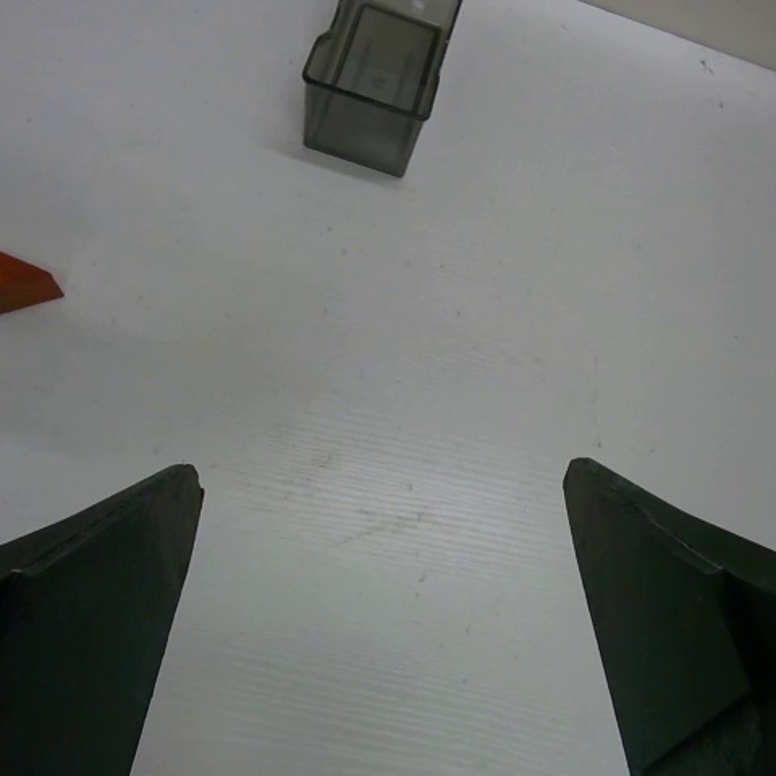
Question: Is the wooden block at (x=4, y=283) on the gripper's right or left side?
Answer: Left.

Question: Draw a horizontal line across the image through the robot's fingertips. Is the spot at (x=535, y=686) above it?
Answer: No.

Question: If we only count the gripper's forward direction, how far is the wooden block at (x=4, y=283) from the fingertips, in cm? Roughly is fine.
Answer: 18 cm.

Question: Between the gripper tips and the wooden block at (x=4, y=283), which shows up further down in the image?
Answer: The gripper tips.

